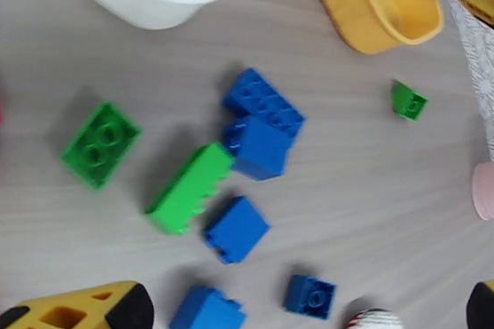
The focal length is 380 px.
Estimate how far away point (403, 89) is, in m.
0.428
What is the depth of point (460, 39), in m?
0.641
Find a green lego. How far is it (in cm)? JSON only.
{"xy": [95, 153], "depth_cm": 19.6}
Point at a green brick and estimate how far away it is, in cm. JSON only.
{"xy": [208, 165], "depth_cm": 23.2}
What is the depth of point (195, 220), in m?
0.250
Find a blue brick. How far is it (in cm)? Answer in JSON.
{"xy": [208, 320], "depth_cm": 20.3}
